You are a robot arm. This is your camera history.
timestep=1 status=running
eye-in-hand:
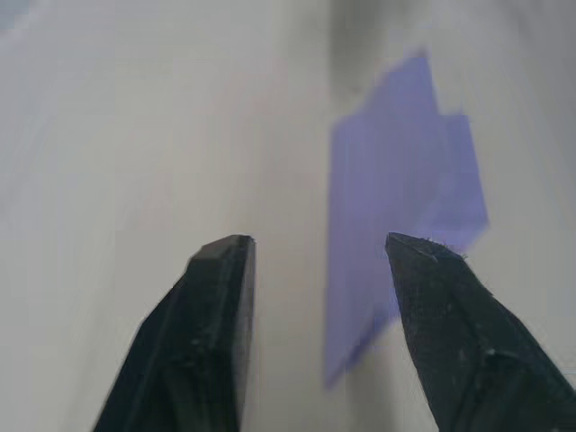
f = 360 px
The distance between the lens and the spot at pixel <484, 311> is 6.3 cm.
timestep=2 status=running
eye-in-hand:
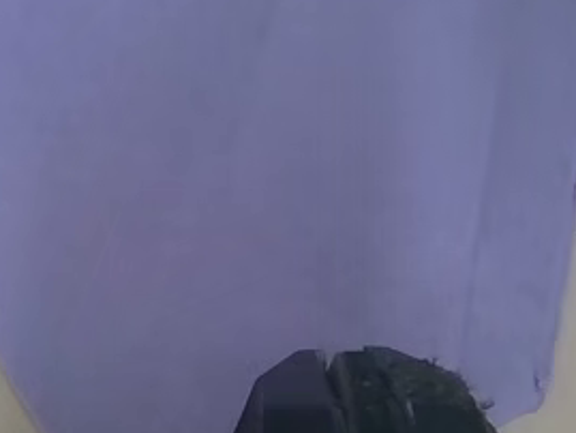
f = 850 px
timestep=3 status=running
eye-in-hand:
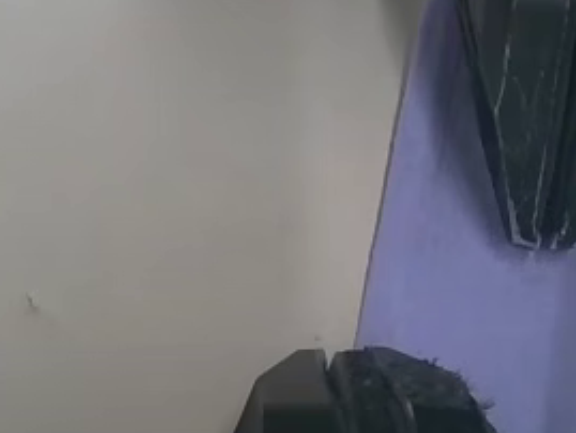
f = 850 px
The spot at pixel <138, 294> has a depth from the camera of 10.2 cm.
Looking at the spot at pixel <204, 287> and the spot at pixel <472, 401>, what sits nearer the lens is the spot at pixel <472, 401>.
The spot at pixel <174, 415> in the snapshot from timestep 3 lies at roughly 9.4 cm from the camera.
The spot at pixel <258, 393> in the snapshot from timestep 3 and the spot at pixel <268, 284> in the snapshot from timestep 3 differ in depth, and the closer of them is the spot at pixel <258, 393> in the snapshot from timestep 3.
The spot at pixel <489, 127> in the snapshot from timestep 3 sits 10.4 cm from the camera.
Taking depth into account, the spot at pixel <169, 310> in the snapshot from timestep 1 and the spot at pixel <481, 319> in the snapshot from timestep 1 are 5.5 cm apart.
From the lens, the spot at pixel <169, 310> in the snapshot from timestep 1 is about 6.4 cm away.
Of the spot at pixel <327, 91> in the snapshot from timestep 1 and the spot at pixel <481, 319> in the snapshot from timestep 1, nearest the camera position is the spot at pixel <481, 319> in the snapshot from timestep 1.
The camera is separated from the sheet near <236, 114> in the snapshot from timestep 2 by 11.0 cm.
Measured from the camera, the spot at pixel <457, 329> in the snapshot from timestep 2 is 10.1 cm away.
